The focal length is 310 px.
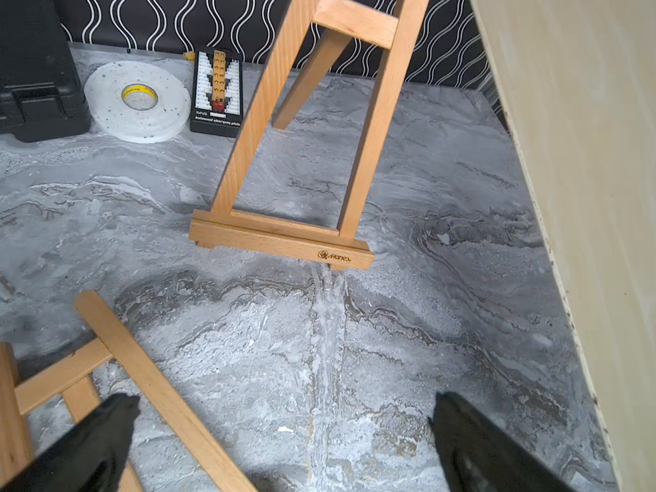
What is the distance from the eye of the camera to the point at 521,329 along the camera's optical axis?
1.548 ft

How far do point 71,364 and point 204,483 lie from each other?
139 millimetres

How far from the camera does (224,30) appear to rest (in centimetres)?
44.4

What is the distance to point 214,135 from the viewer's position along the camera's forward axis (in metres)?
0.394

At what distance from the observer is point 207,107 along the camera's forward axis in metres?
0.386

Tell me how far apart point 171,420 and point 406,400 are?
23.8 cm

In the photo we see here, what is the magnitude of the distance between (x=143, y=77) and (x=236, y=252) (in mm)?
253

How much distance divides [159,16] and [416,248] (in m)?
0.460

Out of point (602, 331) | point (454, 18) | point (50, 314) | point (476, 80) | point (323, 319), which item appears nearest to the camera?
point (602, 331)

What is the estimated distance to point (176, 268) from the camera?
0.308 metres

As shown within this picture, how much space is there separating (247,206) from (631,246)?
1.062 ft

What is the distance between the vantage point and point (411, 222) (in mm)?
476

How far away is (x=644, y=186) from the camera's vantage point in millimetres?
214

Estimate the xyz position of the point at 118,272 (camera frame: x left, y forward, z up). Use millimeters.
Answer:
(204, 283, -24)

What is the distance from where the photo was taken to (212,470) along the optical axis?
0.783 ft

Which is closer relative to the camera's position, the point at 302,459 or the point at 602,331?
the point at 602,331

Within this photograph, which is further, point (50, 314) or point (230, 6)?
point (230, 6)

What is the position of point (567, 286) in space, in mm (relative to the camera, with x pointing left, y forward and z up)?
(-156, 233, -25)

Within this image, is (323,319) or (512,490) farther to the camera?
(323,319)

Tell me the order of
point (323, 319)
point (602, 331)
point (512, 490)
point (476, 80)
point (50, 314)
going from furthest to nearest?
point (476, 80) > point (323, 319) > point (50, 314) > point (602, 331) > point (512, 490)

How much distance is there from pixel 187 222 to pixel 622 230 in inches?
13.95

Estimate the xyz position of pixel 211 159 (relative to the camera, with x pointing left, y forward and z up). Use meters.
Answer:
(0.148, 0.377, 0.102)

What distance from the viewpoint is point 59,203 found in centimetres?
28.3
